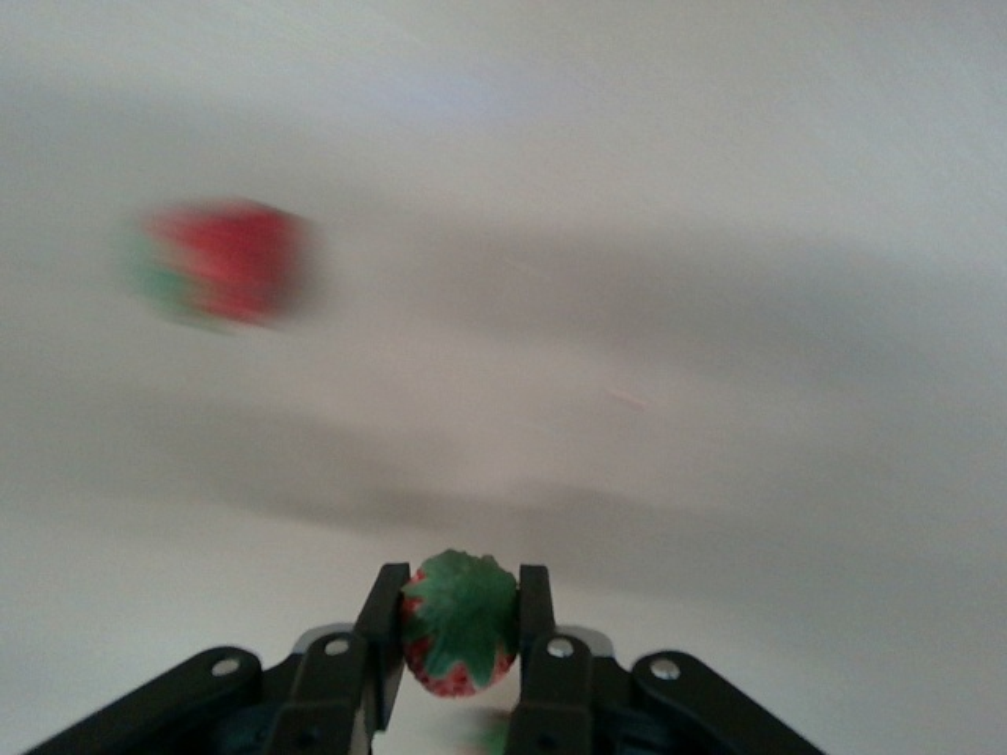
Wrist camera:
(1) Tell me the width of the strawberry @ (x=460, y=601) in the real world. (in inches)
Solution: About 1.0in.
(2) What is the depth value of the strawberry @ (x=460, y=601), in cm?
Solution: Maybe 13.2cm.
